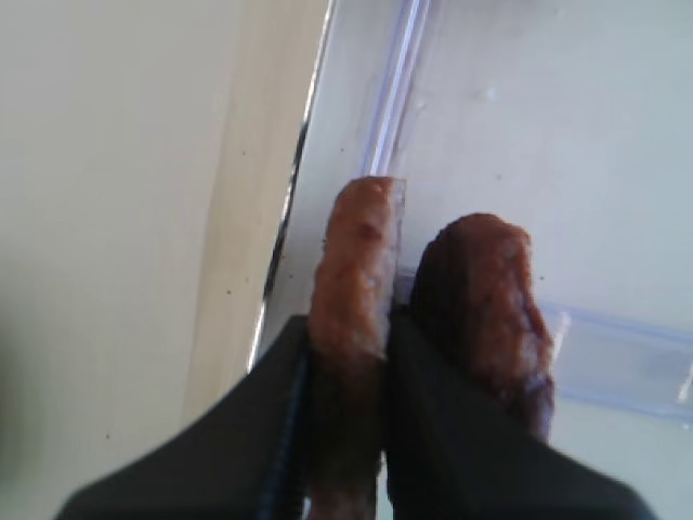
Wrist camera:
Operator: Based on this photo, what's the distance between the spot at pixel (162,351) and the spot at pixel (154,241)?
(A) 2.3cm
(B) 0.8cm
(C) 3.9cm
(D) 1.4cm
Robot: C
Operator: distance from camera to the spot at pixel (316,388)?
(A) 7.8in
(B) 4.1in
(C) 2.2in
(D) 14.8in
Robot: B
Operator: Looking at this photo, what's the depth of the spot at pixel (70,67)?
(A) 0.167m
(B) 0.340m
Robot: A
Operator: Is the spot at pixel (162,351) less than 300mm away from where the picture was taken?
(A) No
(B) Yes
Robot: B
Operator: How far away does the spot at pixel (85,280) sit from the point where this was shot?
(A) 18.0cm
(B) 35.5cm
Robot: A
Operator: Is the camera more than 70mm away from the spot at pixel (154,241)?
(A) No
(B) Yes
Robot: B
